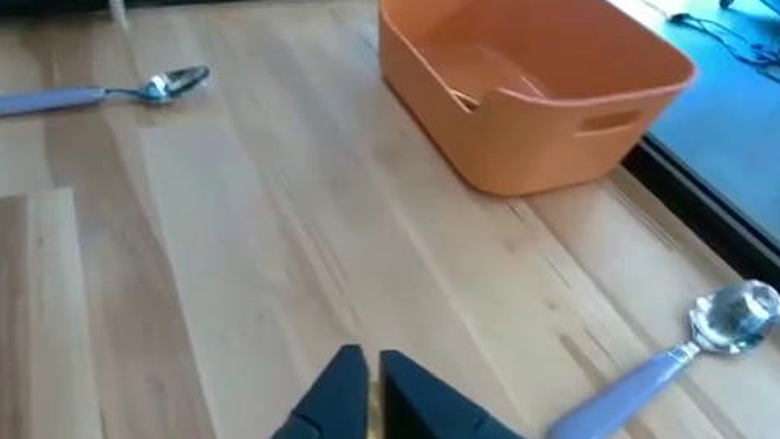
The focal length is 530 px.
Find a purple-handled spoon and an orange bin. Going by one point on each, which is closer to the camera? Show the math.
Purple-handled spoon: at (660, 372), depth ≈ 26.3 cm
Orange bin: at (529, 82), depth ≈ 42.8 cm
Compare the depths: 26.3 < 42.8
Closer: purple-handled spoon
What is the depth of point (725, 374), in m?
0.272
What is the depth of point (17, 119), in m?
0.344
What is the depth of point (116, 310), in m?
0.259
